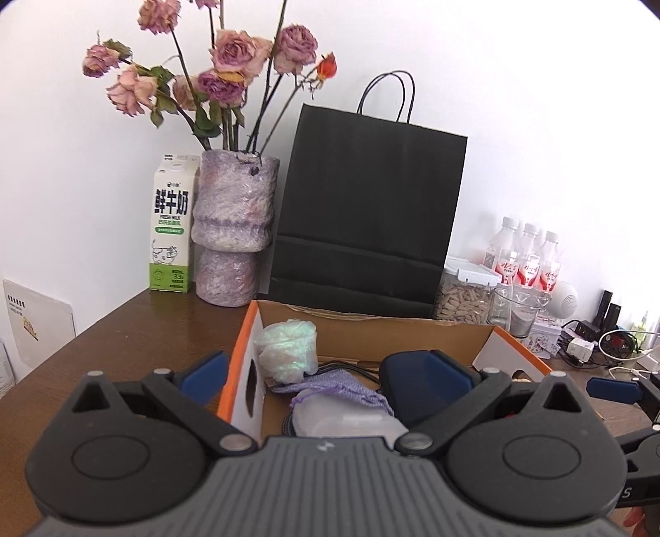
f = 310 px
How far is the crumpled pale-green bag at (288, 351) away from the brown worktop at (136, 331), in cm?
The vector from the crumpled pale-green bag at (288, 351) to the brown worktop at (136, 331) has a length of 23.7 centimetres.

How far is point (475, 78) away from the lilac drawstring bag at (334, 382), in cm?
The vector from point (475, 78) to the lilac drawstring bag at (334, 382) has a length of 60.2 centimetres.

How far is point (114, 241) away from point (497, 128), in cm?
The vector from point (114, 241) to point (497, 128) has a length of 84.6 centimetres.

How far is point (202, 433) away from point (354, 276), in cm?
The vector from point (202, 433) to point (354, 276) has a length of 41.0 centimetres.

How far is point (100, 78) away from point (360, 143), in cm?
The vector from point (100, 78) to point (360, 143) has a length of 64.8 centimetres.

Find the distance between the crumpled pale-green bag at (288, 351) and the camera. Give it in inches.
The distance between the lens and the crumpled pale-green bag at (288, 351) is 10.8 inches.

